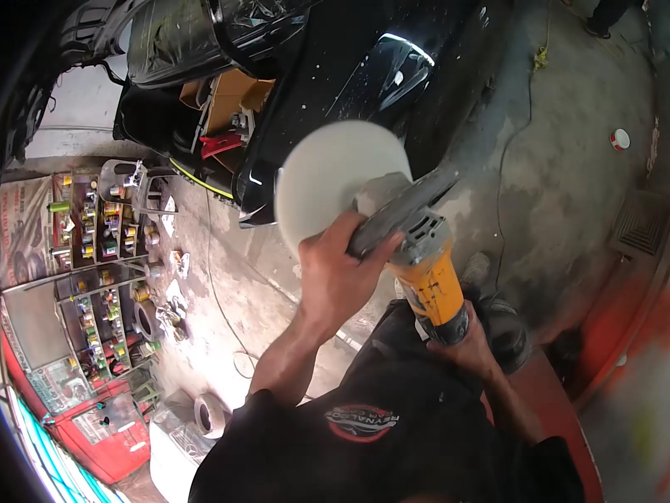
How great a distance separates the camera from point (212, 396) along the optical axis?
2866mm

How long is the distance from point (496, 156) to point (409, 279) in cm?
116.2

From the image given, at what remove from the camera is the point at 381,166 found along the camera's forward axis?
0.38m

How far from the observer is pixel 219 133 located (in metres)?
0.97

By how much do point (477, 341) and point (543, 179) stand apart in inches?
44.57

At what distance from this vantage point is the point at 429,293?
0.33 meters

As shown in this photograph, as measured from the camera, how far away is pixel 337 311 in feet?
0.80

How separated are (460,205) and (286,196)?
109.8 cm

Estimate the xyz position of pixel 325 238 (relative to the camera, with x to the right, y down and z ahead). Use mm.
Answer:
(-8, -11, 227)

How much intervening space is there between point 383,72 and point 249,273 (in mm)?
1691

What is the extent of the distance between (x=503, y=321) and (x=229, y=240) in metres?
1.88

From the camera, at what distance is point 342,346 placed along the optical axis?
5.362ft

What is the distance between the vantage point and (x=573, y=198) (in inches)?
34.82

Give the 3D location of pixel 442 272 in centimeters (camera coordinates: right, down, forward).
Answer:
(14.1, 2.7, 31.9)

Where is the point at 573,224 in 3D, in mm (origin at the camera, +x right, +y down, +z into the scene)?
(1226, -163, 910)

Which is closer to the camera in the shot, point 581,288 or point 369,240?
point 369,240

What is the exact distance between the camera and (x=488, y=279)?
1.10 metres

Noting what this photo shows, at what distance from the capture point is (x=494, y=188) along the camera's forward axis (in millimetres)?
1079

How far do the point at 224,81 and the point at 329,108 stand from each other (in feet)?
2.59
